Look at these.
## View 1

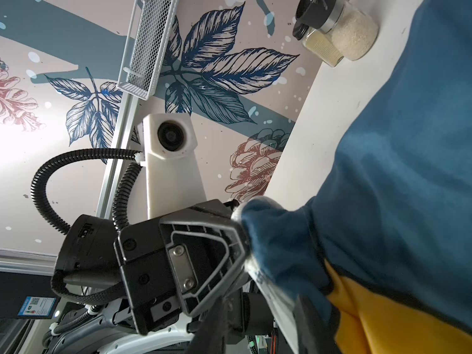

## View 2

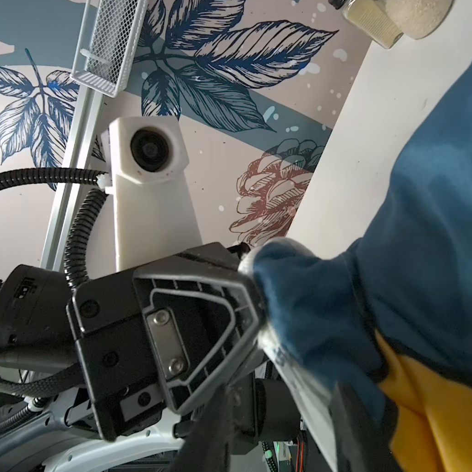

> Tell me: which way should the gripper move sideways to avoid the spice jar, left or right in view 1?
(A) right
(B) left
(B)
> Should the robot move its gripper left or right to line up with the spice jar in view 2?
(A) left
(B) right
(B)
